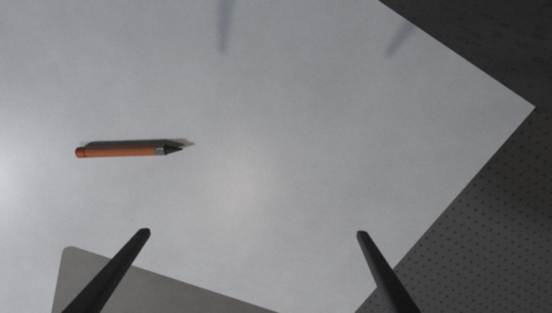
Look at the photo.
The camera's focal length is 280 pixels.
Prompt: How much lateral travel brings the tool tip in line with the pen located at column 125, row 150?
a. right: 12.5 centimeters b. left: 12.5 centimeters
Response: b. left: 12.5 centimeters

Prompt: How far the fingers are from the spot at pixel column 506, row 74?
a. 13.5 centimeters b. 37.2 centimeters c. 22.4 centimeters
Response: c. 22.4 centimeters

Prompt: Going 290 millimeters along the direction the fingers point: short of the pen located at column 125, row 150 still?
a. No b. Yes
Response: a. No

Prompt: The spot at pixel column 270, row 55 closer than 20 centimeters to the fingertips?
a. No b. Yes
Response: b. Yes

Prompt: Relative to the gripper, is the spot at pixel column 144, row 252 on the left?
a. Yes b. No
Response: a. Yes

